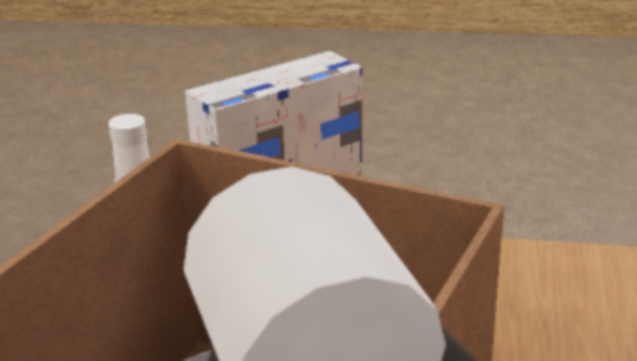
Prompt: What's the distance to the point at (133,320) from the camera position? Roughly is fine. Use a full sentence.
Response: The camera depth at the point at (133,320) is 847 mm.

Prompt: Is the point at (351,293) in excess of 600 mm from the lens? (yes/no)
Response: no

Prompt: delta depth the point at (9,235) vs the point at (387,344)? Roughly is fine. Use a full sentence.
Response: The depth of the point at (9,235) exceeds that of the point at (387,344) by 2492 mm.

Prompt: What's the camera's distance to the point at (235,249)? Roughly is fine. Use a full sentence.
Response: From the lens, the point at (235,249) is about 297 mm away.

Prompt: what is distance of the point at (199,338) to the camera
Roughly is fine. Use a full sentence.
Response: The point at (199,338) appears at a camera distance of 960 mm.

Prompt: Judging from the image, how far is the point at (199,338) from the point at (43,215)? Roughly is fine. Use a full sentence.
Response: As the crow flies, the point at (199,338) to the point at (43,215) is 2020 mm.

